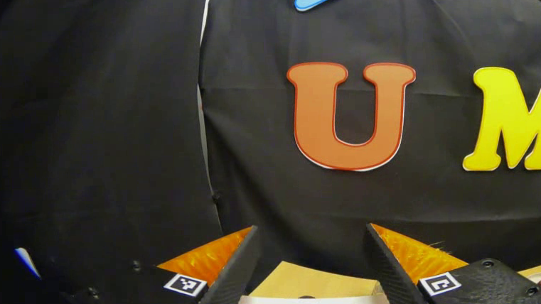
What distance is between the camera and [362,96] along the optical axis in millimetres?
467

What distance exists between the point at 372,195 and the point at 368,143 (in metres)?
0.143

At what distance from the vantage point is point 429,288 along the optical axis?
0.180 feet

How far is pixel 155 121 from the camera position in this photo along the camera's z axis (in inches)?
20.93

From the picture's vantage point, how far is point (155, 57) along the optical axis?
1.619 ft

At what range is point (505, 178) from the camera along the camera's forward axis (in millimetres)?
317

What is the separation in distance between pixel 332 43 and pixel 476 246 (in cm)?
73.5

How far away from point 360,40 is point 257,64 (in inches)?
10.72

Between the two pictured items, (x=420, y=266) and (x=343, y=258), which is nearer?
(x=420, y=266)

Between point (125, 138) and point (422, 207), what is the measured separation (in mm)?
734

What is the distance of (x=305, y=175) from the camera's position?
559 mm

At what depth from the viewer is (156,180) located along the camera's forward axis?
0.550m

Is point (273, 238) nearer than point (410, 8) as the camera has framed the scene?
No

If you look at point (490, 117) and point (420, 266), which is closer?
point (420, 266)

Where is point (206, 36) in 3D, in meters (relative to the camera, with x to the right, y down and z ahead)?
(-0.216, -0.386, 0.594)

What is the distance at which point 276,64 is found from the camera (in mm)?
540

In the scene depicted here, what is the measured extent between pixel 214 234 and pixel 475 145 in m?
0.784

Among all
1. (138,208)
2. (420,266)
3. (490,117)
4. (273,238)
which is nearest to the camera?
(420,266)

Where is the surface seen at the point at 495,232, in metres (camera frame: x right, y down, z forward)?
(0.572, 0.283, 0.343)

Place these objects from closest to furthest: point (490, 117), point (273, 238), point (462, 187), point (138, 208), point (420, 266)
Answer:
point (420, 266) → point (490, 117) → point (462, 187) → point (138, 208) → point (273, 238)

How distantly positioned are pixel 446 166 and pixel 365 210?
22.9cm

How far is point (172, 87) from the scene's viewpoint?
0.550m

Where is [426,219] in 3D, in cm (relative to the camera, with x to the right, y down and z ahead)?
(35.8, 20.0, 42.8)
